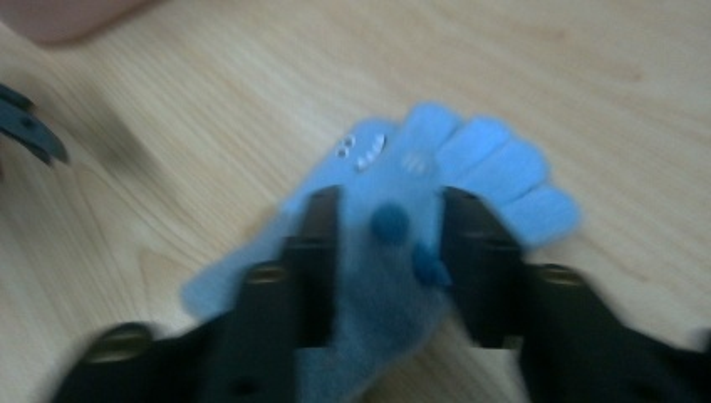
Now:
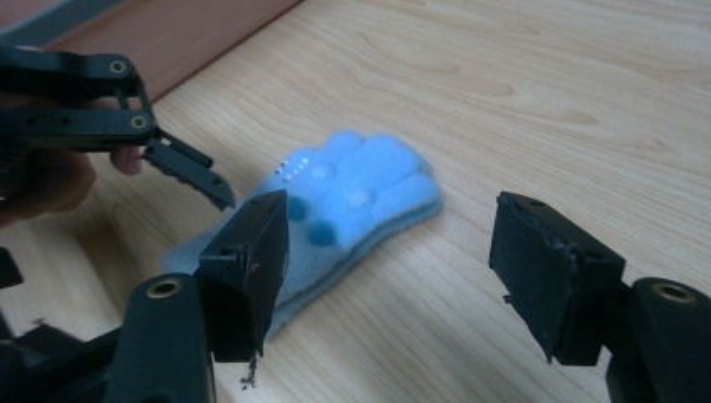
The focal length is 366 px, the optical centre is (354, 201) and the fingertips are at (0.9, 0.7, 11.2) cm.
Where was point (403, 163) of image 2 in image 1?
[527, 167]
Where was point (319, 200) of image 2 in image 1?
[419, 209]
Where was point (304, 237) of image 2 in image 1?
[408, 268]
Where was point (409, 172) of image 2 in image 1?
[538, 181]
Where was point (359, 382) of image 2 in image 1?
out of view
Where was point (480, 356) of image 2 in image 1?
out of view
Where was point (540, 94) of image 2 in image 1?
[676, 86]
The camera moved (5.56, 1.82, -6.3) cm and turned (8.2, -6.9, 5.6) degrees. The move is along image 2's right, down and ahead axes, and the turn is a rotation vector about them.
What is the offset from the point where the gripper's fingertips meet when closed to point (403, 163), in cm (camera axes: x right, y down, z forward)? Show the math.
In image 1: (527, 167)
Lens distortion: small
Corrected for the turn = (527, 167) rotated by (-8.2, 6.9, -5.6) degrees = (581, 199)
Disparity in x = 581 - 403 = 178 px
Pixels from centre = 581 - 354 = 227 px
Depth = (focal length · move right - pixels from centre · move ahead) / disparity = (366 · 5.56 - 227 · (-6.3)) / 178 = (2034.96 - (-1430.1)) / 178 = 3465.06 / 178 = 19.5 cm
Right of the camera = (x - centre x) · depth / focal length = (403 - 354) · 19.5 / 366 = 2.6 cm
Down from the camera = (y - centre y) · depth / focal length = (163 - 201) · 19.5 / 366 = -2.0 cm
From the fingertips = (right, down, depth) - fingertips = (2.6, -2.0, 19.5) - (0.9, 0.7, 11.2) = (1.7, -2.7, 8.3) cm
Would closing now pinch that exact spot? no
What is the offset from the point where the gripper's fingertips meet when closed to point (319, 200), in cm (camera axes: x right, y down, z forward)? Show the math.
In image 1: (419, 209)
Lens distortion: small
Corrected for the turn = (419, 209) rotated by (-8.2, 6.9, -5.6) degrees = (470, 254)
Disparity in x = 470 - 319 = 151 px
Pixels from centre = 470 - 354 = 116 px
Depth = (focal length · move right - pixels from centre · move ahead) / disparity = (366 · 5.56 - 116 · (-6.3)) / 151 = (2034.96 - (-730.8)) / 151 = 2765.76 / 151 = 18.3 cm
Right of the camera = (x - centre x) · depth / focal length = (319 - 354) · 18.3 / 366 = -1.8 cm
Down from the camera = (y - centre y) · depth / focal length = (200 - 201) · 18.3 / 366 = -0.1 cm
From the fingertips = (right, down, depth) - fingertips = (-1.8, -0.1, 18.3) - (0.9, 0.7, 11.2) = (-2.7, -0.8, 7.1) cm
Would closing now pinch that exact spot? no
